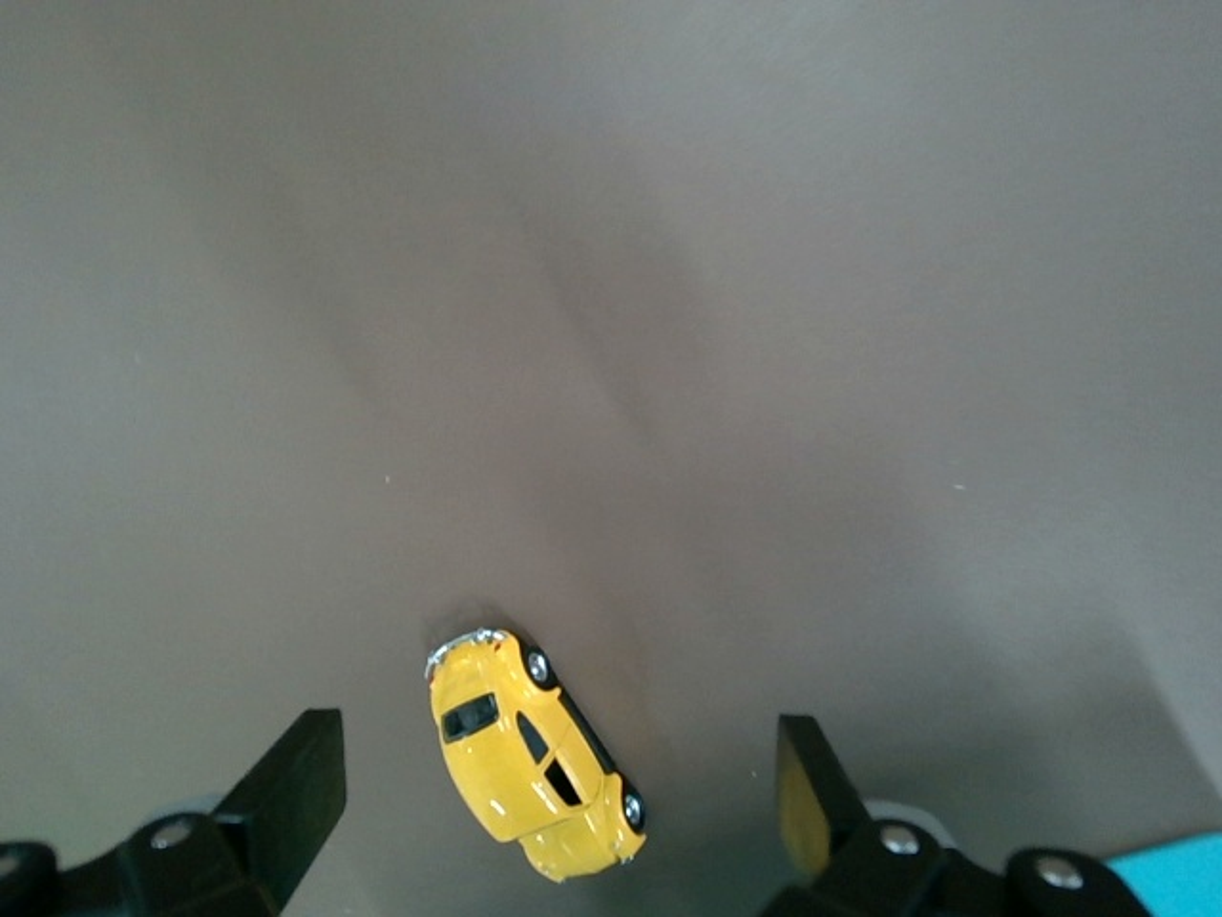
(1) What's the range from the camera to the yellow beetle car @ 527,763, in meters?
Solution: about 0.259 m
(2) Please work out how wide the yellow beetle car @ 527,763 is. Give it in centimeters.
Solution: about 5.1 cm
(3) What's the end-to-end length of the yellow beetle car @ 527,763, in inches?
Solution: about 4.1 in
